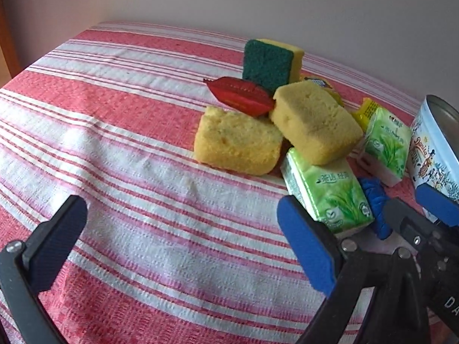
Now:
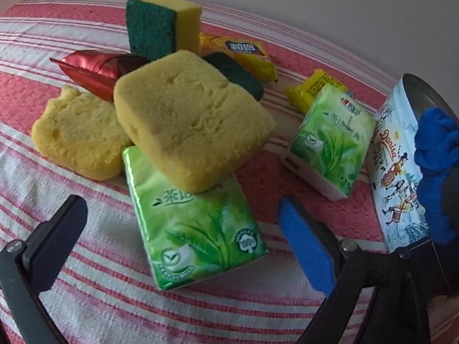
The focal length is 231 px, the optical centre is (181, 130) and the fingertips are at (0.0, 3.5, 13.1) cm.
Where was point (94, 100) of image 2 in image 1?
[241, 116]
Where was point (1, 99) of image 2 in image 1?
[122, 112]
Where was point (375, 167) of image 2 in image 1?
[413, 165]
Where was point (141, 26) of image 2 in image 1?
[261, 61]
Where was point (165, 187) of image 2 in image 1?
[321, 173]
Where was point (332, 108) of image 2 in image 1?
[385, 123]
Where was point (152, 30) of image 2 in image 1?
[271, 65]
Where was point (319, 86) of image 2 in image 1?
[370, 110]
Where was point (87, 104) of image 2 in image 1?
[237, 119]
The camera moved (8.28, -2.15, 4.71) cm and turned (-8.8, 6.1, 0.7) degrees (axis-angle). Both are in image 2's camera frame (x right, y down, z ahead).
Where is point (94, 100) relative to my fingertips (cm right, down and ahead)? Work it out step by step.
In image 1: (241, 116)
Lens distortion: small
With the camera's turn undone = (241, 116) rotated by (8.8, -6.1, -0.7) degrees = (216, 80)
Parallax in x = 216 - 94 = 122 px
Pixels from centre = 216 - 181 = 35 px
Depth = (focal length * move right - pixels from centre * move ahead) / parallax = (231 * 8.28 - 35 * 4.71) / 122 = (1912.68 - 164.85) / 122 = 1747.83 / 122 = 14.3 cm
Right of the camera ≈ -5.7 cm
Down from the camera ≈ -2.0 cm
Offset = (right, down, depth) - fingertips = (-5.7, -2.0, 14.3) - (0.0, 3.5, 13.1) = (-5.7, -5.5, 1.2) cm
Would closing now pinch that exact spot? no
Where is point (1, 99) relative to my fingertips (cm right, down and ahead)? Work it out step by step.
In image 1: (122, 112)
Lens distortion: too large to triangulate
Depth ≈ 16.1 cm
Right of the camera ≈ -16.3 cm
Down from the camera ≈ -2.8 cm
Offset = (right, down, depth) - fingertips = (-16.3, -2.8, 16.1) - (0.0, 3.5, 13.1) = (-16.3, -6.3, 3.0) cm
Would closing now pinch that exact spot? no
